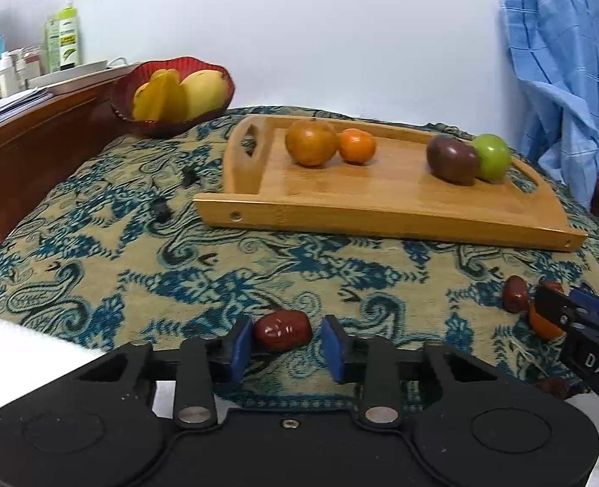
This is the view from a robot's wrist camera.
If I'm looking through this camera, how far away is point x=182, y=12?
(A) 33 cm
(B) 55 cm
(C) 90 cm
Answer:
(B) 55 cm
Give me the depth of point x=289, y=375.
(A) 10 cm
(B) 15 cm
Answer:
(B) 15 cm
how about point x=454, y=264, is it farther than 40 cm from the camera
(A) No
(B) Yes
Answer:
(A) No
Tell me the distance from the camera to point x=295, y=268.
(A) 34 cm
(B) 8 cm
(C) 21 cm
(D) 13 cm
Answer:
(C) 21 cm
Tell me how far into the scene point x=61, y=58 sits, measured from the camera.
(A) 159 cm
(B) 45 cm
(C) 104 cm
(D) 68 cm
Answer:
(B) 45 cm
